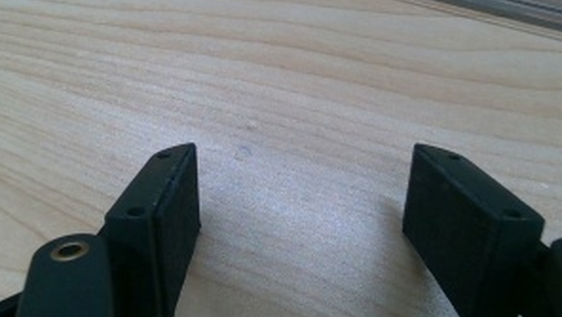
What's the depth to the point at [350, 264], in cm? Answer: 11.0 cm
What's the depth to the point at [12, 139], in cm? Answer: 12.3 cm
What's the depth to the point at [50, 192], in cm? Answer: 11.6 cm
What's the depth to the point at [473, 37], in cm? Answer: 14.9 cm
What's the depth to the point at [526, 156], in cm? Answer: 12.7 cm
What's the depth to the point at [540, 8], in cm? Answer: 15.6 cm
